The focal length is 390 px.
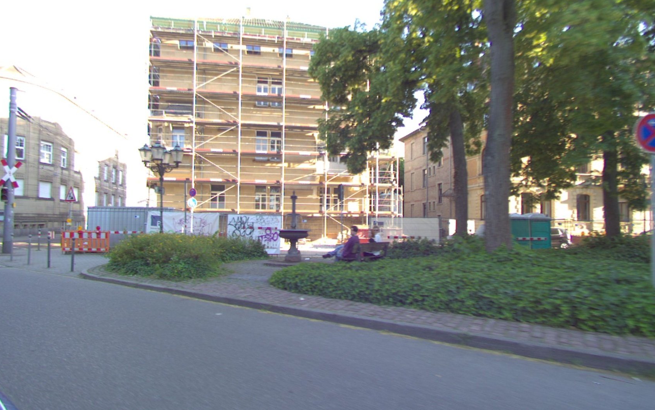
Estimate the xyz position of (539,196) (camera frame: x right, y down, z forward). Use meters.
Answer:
(17.14, -0.66, 32.39)

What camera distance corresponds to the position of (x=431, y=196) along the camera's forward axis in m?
45.9

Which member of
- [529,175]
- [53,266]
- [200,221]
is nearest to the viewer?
[53,266]

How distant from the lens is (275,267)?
455 inches

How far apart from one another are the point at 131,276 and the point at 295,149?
20.3 m

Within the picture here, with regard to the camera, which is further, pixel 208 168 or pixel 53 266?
pixel 208 168

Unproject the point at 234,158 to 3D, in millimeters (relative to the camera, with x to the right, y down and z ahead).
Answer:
(-6812, -3303, 28036)

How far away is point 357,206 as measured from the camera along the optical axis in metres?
29.7

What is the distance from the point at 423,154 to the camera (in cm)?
4862

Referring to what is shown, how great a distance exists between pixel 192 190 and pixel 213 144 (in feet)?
13.0

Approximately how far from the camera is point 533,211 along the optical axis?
1277 inches

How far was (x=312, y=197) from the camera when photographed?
1140 inches

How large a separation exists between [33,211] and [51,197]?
2.84m

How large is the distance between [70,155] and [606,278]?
52.8m

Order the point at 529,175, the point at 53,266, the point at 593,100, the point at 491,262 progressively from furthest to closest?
the point at 529,175 > the point at 53,266 > the point at 593,100 > the point at 491,262

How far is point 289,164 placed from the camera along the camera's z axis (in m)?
28.8

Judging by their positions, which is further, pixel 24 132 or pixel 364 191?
pixel 24 132

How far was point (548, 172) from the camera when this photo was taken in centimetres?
1521

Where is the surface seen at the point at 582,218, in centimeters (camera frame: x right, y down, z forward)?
(2144, 111, 3380)

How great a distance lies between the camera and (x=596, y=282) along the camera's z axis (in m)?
6.05

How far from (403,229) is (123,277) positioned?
494 inches

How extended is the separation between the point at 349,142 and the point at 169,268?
676cm

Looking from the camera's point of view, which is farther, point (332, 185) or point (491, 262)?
point (332, 185)
